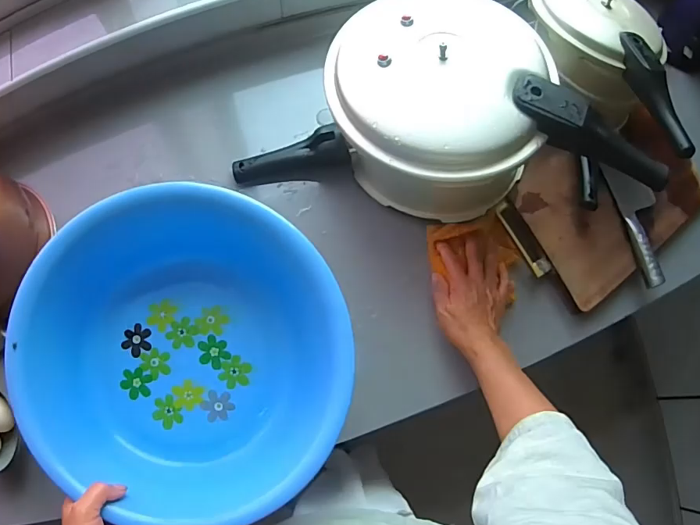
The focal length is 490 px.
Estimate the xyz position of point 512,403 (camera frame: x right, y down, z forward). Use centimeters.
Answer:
(17.6, 14.8, 48.5)

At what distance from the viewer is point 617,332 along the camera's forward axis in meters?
1.25

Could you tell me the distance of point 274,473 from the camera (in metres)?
0.42

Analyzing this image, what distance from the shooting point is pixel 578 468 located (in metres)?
0.38

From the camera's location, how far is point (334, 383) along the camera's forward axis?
1.443ft

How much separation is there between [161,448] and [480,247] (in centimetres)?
45.5

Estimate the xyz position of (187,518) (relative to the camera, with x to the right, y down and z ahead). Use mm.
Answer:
(-140, 226, 367)

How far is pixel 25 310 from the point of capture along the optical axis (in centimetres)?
38.7

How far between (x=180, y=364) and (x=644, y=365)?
136.1 cm

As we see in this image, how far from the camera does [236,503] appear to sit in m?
0.39

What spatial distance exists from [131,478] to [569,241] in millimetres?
607

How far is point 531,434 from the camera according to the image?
1.405 feet

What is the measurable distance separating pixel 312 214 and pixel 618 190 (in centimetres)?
45.1

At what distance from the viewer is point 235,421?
504 mm

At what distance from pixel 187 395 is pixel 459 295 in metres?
0.34

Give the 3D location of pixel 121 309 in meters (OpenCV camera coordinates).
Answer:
(-0.257, 0.052, 0.504)

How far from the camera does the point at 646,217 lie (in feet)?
2.13

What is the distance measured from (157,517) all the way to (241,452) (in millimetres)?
129
